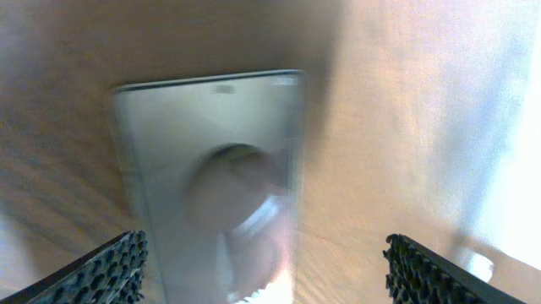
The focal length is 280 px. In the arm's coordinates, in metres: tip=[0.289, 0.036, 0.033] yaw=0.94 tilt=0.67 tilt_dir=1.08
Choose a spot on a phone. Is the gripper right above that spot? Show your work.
Phone: pixel (207, 130)
Spot straight below the gripper: (208, 194)
Error right in the picture ≈ 0.001 m
Error up in the picture ≈ 0.032 m
Picture right, in the arm's axes = (cos(yaw), sin(yaw)) = (cos(0.94), sin(0.94)) = (0.590, 0.808)
Picture up, in the arm's axes = (-sin(yaw), cos(yaw)) = (-0.808, 0.590)
Move = error right * picture right + error up * picture up = 0.001 * (0.590, 0.808) + 0.032 * (-0.808, 0.590) = (-0.025, 0.020) m
New position = tip + move = (0.289, 0.036) + (-0.025, 0.020) = (0.264, 0.056) m
Distance to move = sqrt((-0.025)^2 + 0.020^2) = 0.032 m
Lined up (within 0.02 m)? 0.032 >= 0.02, so no
